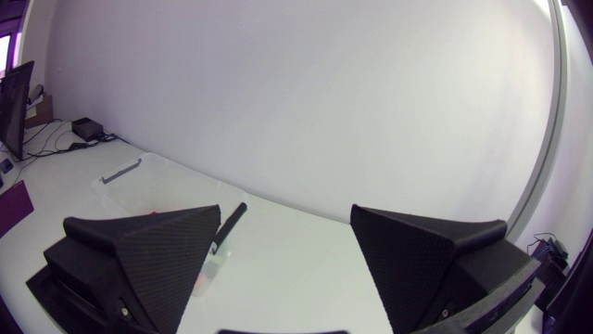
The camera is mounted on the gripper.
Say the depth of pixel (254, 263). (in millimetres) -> 435 mm
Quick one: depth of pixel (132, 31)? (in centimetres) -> 58.6 cm
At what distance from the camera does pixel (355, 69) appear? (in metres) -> 0.507 m
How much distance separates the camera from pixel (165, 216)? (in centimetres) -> 6.4 cm
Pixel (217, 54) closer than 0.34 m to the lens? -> nope
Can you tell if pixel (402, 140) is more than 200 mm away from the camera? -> yep
